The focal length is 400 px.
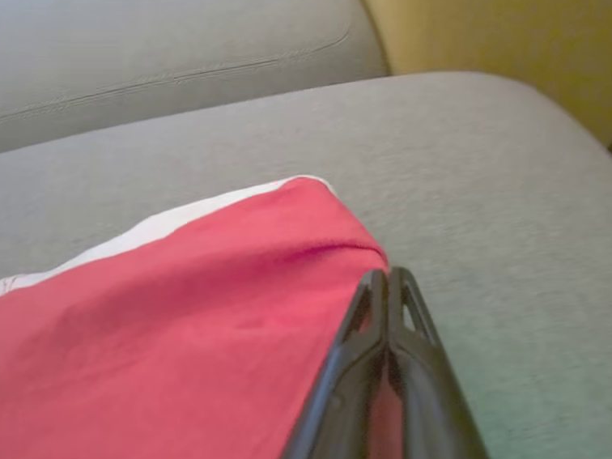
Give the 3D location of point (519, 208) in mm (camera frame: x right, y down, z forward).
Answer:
(115, -12, 202)

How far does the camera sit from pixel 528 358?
149 mm

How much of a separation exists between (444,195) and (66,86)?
41.1cm

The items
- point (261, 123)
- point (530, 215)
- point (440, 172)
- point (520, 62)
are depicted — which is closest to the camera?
point (530, 215)

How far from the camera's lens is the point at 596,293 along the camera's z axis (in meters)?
0.162

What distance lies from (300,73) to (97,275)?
31.8 cm

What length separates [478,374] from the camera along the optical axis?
0.487 ft

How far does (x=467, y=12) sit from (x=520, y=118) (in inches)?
5.97

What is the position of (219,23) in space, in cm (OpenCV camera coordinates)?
(-8.9, -21.8, 45.2)

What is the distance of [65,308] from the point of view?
0.182 metres

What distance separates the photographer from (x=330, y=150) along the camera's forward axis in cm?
25.6

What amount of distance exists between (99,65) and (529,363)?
18.79 inches

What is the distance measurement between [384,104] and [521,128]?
98mm

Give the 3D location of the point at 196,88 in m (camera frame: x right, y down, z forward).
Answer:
(-0.109, -0.143, 0.438)

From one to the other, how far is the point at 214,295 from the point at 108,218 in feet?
0.341

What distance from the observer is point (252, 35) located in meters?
0.440

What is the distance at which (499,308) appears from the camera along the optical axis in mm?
165

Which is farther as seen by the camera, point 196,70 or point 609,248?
point 196,70

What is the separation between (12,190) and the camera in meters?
0.283

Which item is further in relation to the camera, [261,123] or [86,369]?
[261,123]

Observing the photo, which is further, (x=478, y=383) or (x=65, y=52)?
(x=65, y=52)

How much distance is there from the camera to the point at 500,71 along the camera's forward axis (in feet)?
1.265

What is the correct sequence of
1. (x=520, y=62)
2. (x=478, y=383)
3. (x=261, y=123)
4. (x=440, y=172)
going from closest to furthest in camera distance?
(x=478, y=383), (x=440, y=172), (x=261, y=123), (x=520, y=62)
